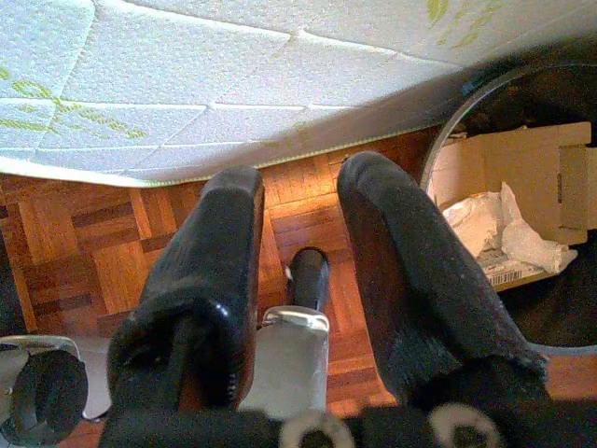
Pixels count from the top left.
Report the point-to-point distance between the cardboard box near (536, 168) and the round dark bin near (446, 131). Use cm. Roughly is fine. Write numbers in words.
Twenty-five centimetres.
Report the point-to-point distance between the spot at pixel (586, 285) and the spot at pixel (268, 33). Use cm. Roughly is fine. Write numbers in words.
Forty-seven centimetres.
Report the point-to-point distance between the spot at pixel (365, 112) and the spot at pixel (86, 310). Use cm. Roughly is fine. Write numbers in words.
Sixty-four centimetres.
